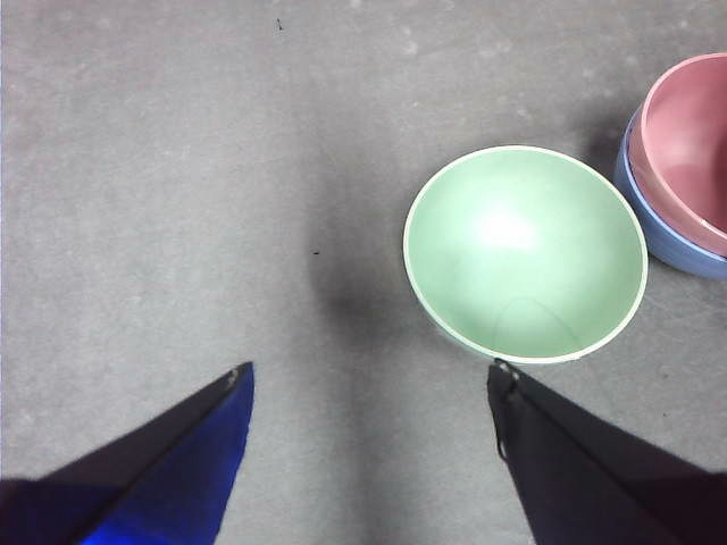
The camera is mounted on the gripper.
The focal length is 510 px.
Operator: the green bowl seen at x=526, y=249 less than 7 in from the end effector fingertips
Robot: no
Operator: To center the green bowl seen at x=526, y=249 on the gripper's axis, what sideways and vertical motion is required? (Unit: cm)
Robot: The gripper should go 12 cm right and 5 cm down.
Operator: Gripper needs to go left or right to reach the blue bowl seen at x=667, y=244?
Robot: Right, judging by the image.
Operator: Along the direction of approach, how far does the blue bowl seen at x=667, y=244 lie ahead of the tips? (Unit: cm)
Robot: Around 21 cm to go.
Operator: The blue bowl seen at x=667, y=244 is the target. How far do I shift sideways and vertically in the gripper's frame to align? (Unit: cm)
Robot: Aligning the claw with the blue bowl seen at x=667, y=244 in the end effector's frame takes 20 cm right and 3 cm down.
